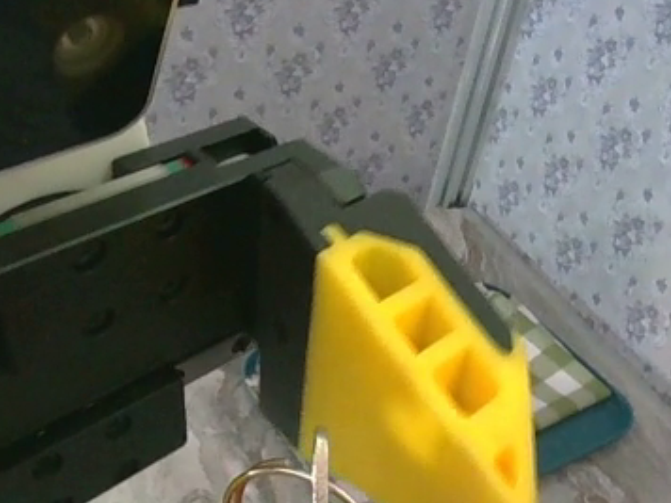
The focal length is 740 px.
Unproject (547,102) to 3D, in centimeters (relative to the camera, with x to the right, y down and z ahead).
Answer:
(23.0, -16.1, 82.5)

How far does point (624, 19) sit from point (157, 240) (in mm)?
697

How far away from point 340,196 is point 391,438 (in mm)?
46

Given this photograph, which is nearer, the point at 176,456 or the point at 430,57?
the point at 176,456

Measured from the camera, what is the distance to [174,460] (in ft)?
1.836

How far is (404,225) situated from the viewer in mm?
142

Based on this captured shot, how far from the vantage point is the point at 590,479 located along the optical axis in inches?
23.94

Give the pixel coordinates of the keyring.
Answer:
(268, 500)

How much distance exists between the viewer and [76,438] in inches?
5.56

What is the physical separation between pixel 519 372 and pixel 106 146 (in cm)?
8.7

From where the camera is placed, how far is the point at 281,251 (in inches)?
5.62

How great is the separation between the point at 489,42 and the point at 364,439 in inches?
30.99

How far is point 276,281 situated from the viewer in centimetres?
14.9

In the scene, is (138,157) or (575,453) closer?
(138,157)

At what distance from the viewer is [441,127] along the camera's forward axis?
930 mm

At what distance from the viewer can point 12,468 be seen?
0.437 feet

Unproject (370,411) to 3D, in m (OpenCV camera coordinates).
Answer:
(0.006, 0.030, 0.137)

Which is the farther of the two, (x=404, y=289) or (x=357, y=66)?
(x=357, y=66)
